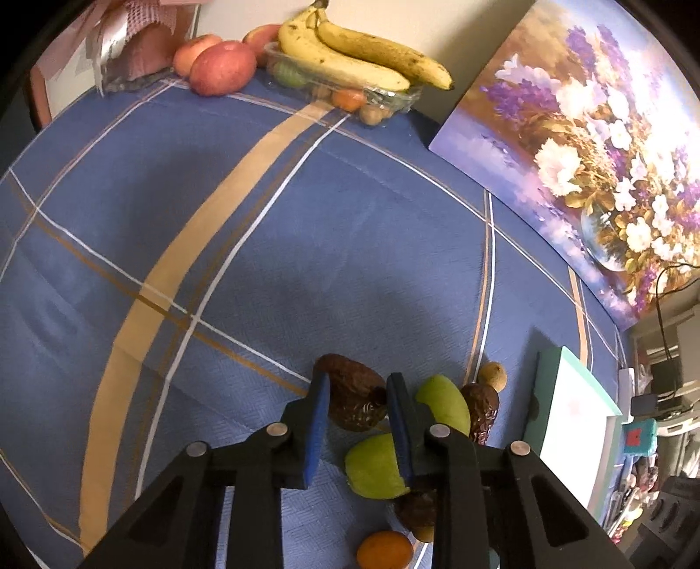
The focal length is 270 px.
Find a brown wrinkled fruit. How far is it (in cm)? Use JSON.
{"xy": [358, 390], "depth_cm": 12.4}
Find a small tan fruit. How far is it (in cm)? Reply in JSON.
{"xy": [492, 374], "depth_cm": 18.1}
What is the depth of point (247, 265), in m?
0.159
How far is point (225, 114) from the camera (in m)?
0.192
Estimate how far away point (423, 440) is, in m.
0.076
